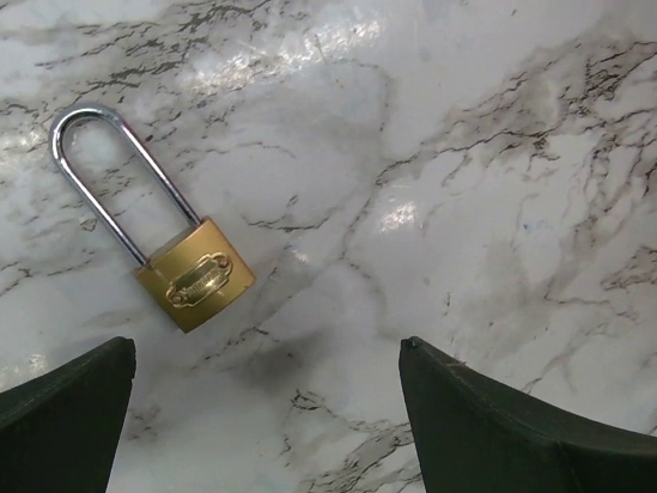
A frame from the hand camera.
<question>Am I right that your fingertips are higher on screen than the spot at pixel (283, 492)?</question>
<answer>yes</answer>
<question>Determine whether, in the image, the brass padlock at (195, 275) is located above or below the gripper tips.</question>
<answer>above</answer>
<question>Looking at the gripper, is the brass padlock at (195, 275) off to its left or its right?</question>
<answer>left</answer>
